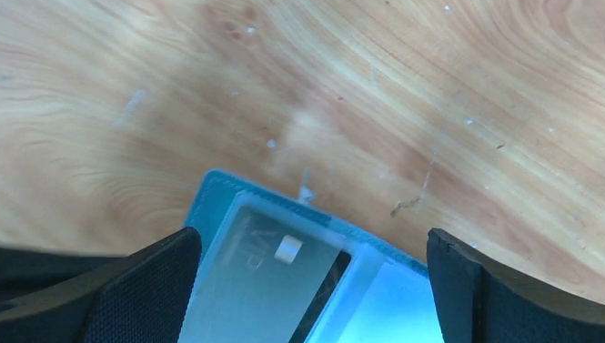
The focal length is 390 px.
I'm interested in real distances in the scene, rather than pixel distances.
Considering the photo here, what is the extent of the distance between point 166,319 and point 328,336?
90 mm

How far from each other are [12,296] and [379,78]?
0.151 meters

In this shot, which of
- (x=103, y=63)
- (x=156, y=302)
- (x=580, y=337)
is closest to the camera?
(x=580, y=337)

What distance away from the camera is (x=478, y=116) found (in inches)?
6.62

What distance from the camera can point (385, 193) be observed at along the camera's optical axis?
7.01 inches

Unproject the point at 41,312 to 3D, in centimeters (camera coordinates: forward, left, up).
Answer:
(7.3, 4.7, -2.6)

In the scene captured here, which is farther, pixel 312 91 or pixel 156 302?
pixel 312 91

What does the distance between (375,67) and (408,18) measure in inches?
0.98

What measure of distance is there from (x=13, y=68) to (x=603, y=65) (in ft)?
0.885

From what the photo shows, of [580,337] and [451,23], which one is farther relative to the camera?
[451,23]

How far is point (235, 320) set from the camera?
181 millimetres

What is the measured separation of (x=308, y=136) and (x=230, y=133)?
37 mm

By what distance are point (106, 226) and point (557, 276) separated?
21.8 centimetres

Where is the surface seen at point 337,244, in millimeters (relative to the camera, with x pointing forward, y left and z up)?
(174, -16, -33)

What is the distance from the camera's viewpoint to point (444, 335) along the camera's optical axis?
4.84 inches

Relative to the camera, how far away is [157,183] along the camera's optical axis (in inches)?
7.65

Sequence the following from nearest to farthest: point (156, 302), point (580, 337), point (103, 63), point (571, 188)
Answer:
point (580, 337) < point (156, 302) < point (571, 188) < point (103, 63)

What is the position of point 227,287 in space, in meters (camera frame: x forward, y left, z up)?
(0.178, 0.034, -0.053)

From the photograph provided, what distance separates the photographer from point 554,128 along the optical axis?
0.537ft

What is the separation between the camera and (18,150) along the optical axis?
0.203 meters

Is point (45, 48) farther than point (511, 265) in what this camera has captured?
Yes

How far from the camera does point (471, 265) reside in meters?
0.100

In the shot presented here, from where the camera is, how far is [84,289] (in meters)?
0.088
